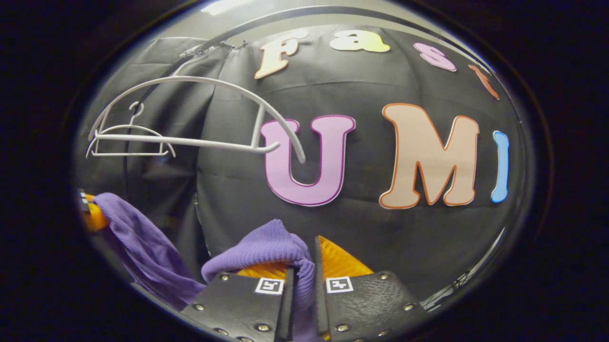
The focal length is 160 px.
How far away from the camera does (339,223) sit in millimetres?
407

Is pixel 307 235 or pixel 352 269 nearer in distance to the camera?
pixel 352 269

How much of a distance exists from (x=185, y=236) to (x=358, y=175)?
2.402ft

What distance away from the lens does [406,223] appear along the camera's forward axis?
0.338m

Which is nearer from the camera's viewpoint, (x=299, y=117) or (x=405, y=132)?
(x=405, y=132)

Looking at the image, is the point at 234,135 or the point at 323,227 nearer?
the point at 323,227

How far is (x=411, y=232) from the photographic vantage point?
33.1 cm

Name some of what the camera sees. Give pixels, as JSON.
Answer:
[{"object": "garment", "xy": [142, 256]}, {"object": "big hanger", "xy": [190, 140]}]

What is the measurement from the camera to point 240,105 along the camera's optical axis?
497 mm

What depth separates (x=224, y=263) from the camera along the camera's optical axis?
7.9 cm

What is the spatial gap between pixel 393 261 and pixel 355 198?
0.912ft

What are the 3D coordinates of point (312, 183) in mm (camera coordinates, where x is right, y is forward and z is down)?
(19, 433, 28)

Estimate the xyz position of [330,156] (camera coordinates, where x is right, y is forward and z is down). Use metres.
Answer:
(0.067, 0.399, -0.054)

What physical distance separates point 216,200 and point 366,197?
0.530 metres

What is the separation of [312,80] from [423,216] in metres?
0.569

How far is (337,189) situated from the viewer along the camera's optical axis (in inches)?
15.94

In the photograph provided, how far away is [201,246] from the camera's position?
528mm

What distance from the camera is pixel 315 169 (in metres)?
0.423
